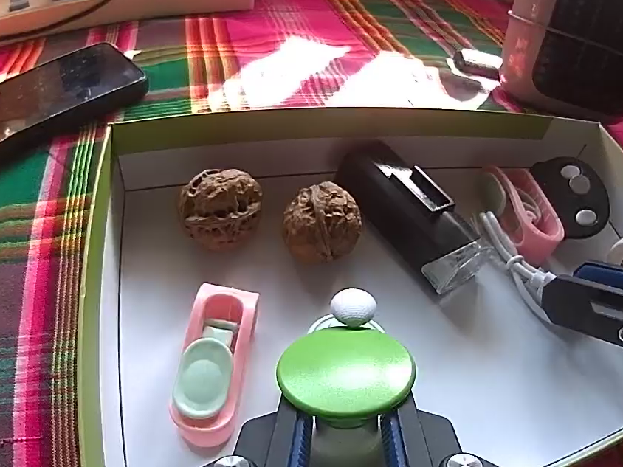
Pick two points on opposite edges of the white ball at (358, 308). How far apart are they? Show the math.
Actual span: about 1.2 cm
Opposite edges: (332, 300), (374, 314)
Apparent span = sqrt((374 - 332)^2 + (314 - 300)^2) = 44 px
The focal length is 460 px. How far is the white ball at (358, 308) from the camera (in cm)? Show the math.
Distance = focal length * actual span / apparent span = 460 * 1.2 / 44 = 12.5 cm
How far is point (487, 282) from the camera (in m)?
0.176
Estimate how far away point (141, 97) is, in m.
0.216
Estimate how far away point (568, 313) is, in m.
0.150
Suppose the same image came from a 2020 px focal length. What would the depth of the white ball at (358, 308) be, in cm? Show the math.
Distance = focal length * actual span / apparent span = 2020 * 1.2 / 44 = 55.1 cm
